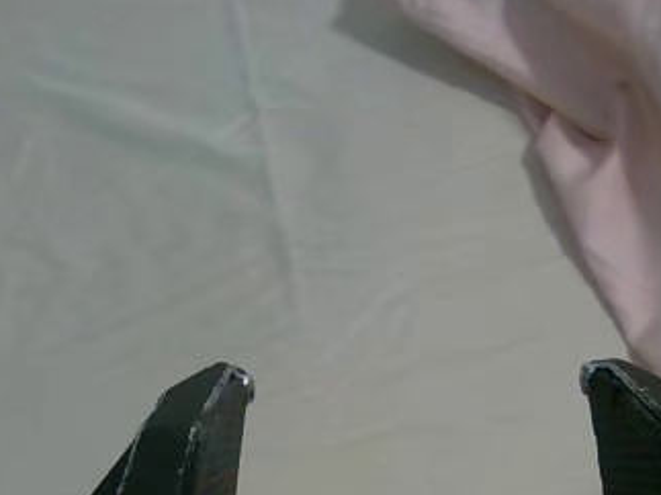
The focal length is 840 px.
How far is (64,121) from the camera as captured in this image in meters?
0.571

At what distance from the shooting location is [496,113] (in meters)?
0.509

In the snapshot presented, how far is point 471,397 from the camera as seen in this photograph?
0.399m

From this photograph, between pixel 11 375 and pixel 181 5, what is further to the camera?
pixel 181 5

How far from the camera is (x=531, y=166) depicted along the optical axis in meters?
0.479

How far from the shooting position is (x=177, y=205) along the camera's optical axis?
20.22 inches

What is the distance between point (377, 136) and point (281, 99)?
6.9 cm

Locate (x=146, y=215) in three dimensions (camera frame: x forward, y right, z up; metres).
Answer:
(0.513, -0.112, 0.019)

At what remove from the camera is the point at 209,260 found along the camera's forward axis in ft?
1.588

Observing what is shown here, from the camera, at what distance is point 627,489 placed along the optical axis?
0.302ft

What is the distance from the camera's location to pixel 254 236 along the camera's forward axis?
0.489 m

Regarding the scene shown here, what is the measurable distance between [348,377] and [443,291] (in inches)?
2.77

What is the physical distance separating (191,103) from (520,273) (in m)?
0.248

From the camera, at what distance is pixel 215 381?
9.7 centimetres

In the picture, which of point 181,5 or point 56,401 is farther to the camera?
point 181,5

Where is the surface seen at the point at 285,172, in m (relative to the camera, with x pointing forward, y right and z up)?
(0.511, -0.027, 0.045)

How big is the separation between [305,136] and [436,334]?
167 millimetres

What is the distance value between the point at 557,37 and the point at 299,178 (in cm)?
16.8

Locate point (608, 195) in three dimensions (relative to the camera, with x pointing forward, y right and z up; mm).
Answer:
(436, 147, 27)

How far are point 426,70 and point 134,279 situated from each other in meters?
0.226
